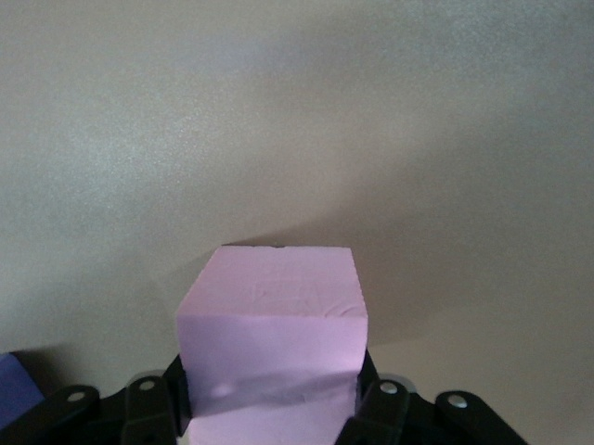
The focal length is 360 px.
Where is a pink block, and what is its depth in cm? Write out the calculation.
Pixel: (273, 319)
Opposite edges: (180, 345), (365, 345)
Size in pixels = 365 - 180 = 185 px
Real size ~ 6.2 cm
Depth = focal length * real size / size in pixels = 360 * 6.2 / 185 = 12.1 cm
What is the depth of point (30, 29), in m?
0.15
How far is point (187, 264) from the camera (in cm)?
17.7
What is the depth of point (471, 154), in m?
0.16
